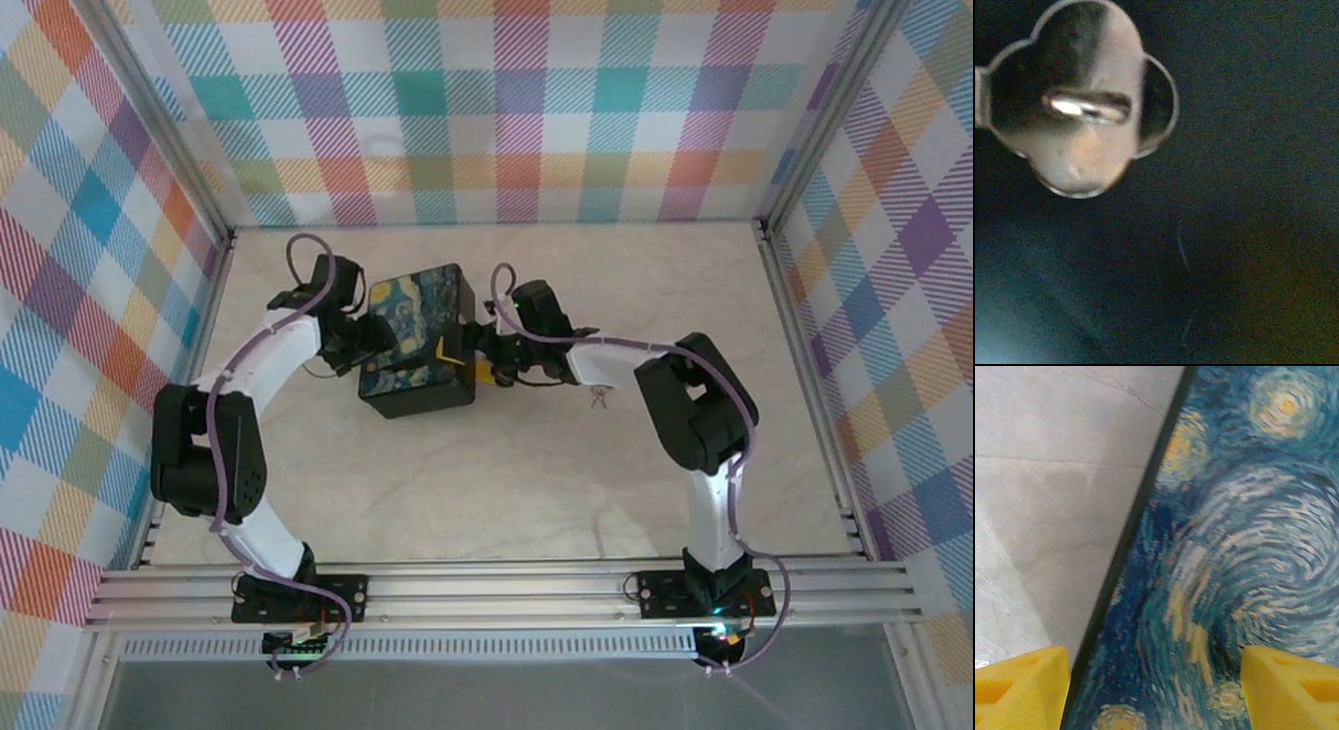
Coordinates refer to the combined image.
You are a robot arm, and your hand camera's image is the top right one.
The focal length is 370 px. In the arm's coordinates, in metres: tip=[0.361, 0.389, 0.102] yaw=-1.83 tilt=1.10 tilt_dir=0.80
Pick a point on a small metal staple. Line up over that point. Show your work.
Small metal staple: at (1088, 107)
Going straight down, the gripper lands at: (1113, 337)
Gap right in the picture ~ 0.030 m (measured parallel to the ground, though from here the point appears left of the landing spot)
Gap up in the picture ~ 0.048 m
Picture right, in the arm's axes = (cos(yaw), sin(yaw)) = (cos(-1.83), sin(-1.83)) = (-0.256, -0.967)
Picture up, in the arm's axes = (-sin(yaw), cos(yaw)) = (0.967, -0.256)
Move = gap right * picture right + gap up * picture up = 0.030 * (-0.256, -0.967) + 0.048 * (0.967, -0.256) = (0.039, -0.041) m
New position = tip + move = (0.361, 0.389) + (0.039, -0.041) = (0.400, 0.348) m
Distance to move = sqrt(0.039**2 + (-0.041)**2) = 0.057 m
Lined up before moving (within 0.02 m)? 0.057 >= 0.02, so no
